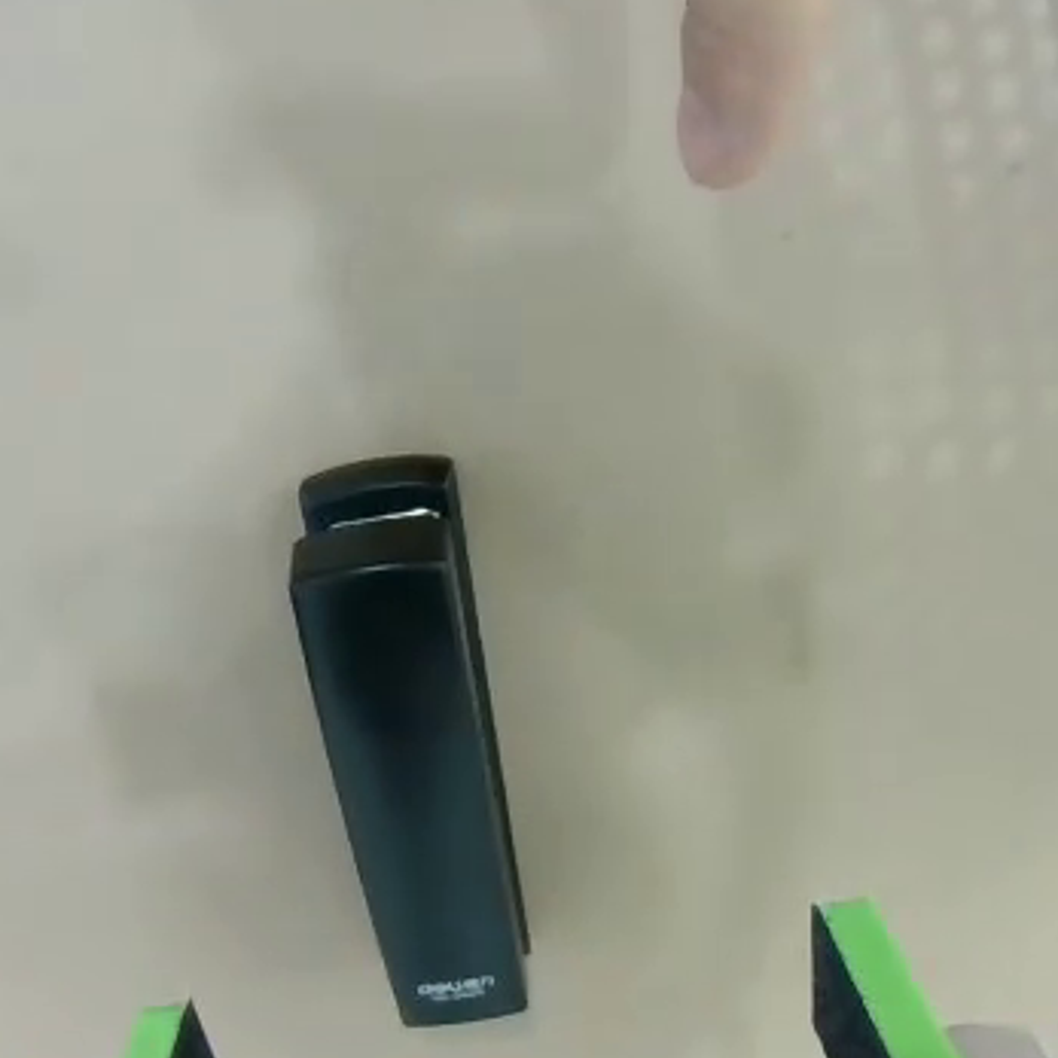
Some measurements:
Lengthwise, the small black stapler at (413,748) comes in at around 0.12 m.
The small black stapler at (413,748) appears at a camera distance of 0.19 m.
